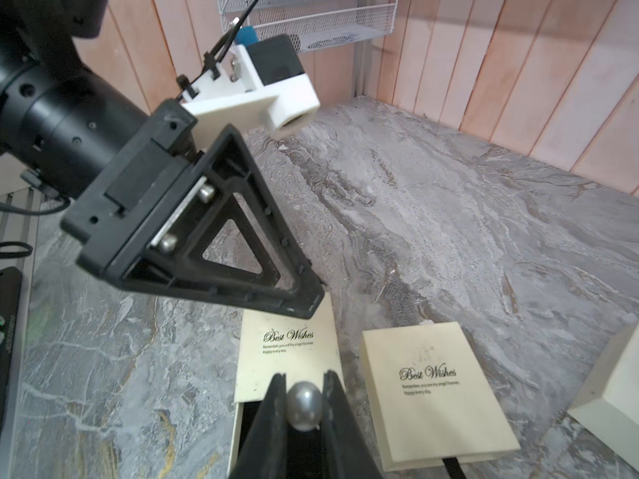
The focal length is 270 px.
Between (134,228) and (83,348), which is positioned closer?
(134,228)

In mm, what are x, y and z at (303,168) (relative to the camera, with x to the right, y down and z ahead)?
(-29, -115, 461)

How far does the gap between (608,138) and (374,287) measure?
1.393ft

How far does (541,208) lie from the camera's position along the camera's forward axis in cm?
37.6

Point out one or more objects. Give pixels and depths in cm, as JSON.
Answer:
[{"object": "jewelry box", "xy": [287, 357], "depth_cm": 20.4}]

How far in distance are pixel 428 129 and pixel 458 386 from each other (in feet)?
1.617

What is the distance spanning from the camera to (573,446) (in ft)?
0.652

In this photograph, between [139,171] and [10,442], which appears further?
[10,442]

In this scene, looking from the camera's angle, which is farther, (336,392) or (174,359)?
(174,359)

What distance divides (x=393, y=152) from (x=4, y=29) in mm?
476

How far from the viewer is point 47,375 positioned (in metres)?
0.226

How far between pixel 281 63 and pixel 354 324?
0.688 ft

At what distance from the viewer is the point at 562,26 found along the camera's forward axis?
1.314 ft

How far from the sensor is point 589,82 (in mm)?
403

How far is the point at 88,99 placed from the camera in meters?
0.112

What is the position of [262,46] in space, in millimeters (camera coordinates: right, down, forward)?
(-33, -104, 153)

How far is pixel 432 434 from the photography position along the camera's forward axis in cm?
17.1

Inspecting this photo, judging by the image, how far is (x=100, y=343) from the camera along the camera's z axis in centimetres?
24.7
